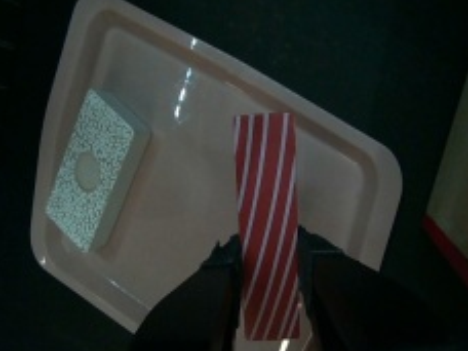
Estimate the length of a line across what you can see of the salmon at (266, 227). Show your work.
Actual size ≈ 2.3 cm
Endpoints: (238, 228), (295, 227)
Size in the image = √((295 − 238)² + (228 − 227)²) = 57 px
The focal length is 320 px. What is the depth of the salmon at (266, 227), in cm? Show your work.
Distance from the camera = focal length × actual size ÷ size in the image = 320 × 2.3 ÷ 57 = 12.9 cm
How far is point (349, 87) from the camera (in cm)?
18.3
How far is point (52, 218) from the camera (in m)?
0.21
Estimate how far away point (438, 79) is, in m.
0.17
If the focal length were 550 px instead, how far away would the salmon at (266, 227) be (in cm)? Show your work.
Distance from the camera = focal length × actual size ÷ size in the image = 550 × 2.3 ÷ 57 = 22.2 cm
